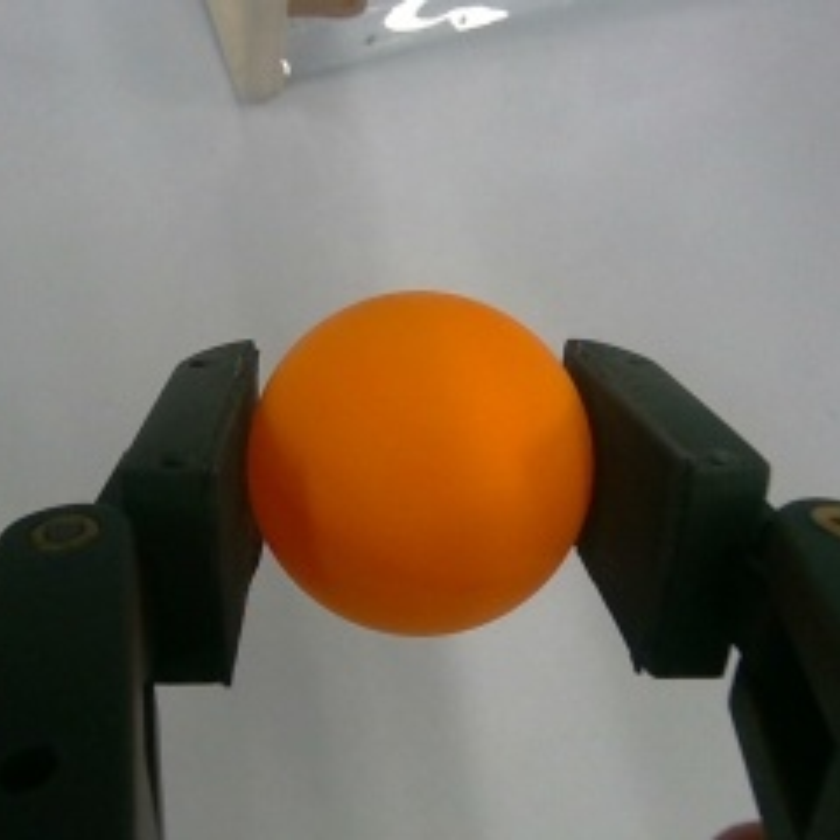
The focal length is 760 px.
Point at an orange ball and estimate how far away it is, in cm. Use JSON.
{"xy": [421, 453], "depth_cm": 8.6}
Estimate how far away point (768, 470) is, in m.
0.074
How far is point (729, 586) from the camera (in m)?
0.079
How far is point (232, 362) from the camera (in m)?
0.104
